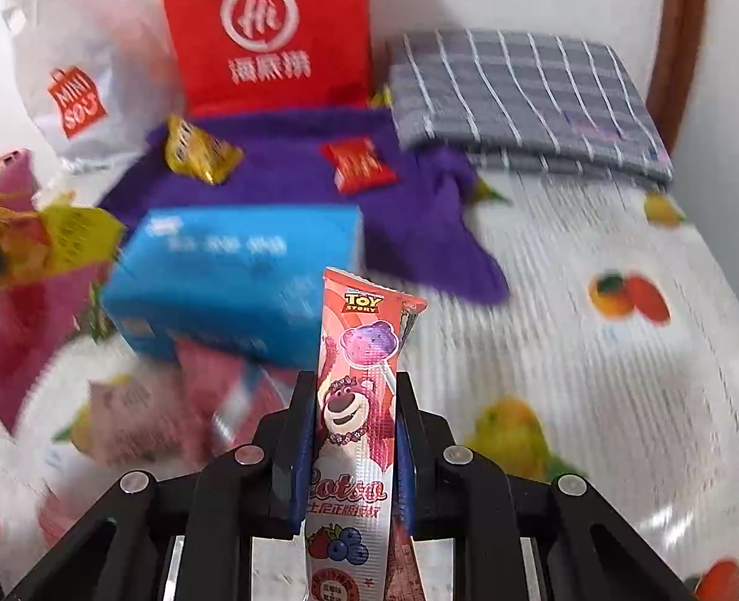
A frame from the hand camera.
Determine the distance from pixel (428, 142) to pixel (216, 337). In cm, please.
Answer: around 24.8 centimetres
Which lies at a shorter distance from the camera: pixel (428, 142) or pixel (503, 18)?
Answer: pixel (428, 142)
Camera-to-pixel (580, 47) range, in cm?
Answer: around 37.6 centimetres
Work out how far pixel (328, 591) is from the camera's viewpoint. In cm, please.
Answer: around 7.8 centimetres
